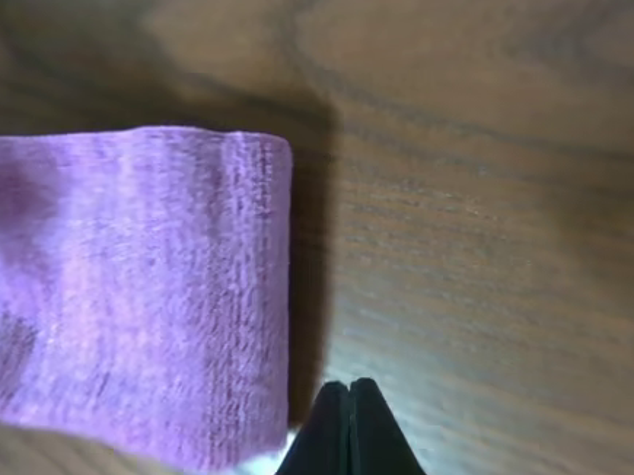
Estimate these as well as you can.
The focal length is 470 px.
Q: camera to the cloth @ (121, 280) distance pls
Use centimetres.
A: ~18.1 centimetres
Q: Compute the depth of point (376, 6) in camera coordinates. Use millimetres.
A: ~179 millimetres
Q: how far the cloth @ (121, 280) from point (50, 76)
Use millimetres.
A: ~150 millimetres
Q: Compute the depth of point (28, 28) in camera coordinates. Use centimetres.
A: ~27.3 centimetres
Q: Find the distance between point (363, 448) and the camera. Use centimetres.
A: ~6.5 centimetres
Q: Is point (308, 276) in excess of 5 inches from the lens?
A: yes
